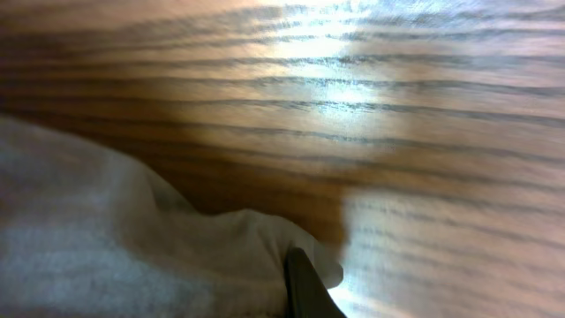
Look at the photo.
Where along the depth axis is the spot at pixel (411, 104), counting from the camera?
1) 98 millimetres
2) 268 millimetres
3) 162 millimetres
1)
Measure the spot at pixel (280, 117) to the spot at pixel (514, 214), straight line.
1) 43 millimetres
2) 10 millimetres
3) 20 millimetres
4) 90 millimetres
4)
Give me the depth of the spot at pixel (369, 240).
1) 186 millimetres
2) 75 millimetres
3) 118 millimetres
3)
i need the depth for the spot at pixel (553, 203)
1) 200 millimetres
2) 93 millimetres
2)
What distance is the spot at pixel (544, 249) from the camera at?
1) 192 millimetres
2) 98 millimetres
2)
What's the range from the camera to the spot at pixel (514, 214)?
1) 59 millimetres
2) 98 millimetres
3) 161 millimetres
2)
